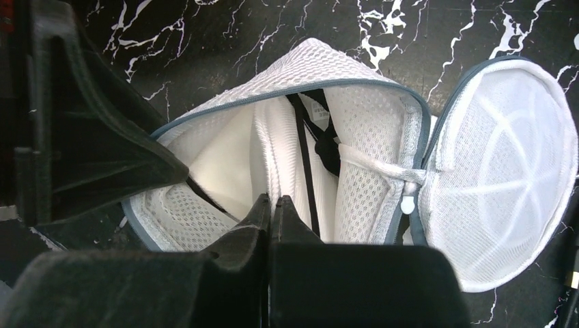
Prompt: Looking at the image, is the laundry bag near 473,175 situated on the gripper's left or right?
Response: From what I can see, right.

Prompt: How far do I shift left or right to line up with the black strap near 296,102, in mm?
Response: 13 millimetres right, roughly.

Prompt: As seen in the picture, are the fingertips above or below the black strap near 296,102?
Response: The fingertips appear below the black strap near 296,102 in the picture.

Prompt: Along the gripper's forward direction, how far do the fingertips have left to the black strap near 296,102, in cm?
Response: Looks like 8.3 centimetres.

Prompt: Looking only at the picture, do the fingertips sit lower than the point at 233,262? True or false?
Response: False.

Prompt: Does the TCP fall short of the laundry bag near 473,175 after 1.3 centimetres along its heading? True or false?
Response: true

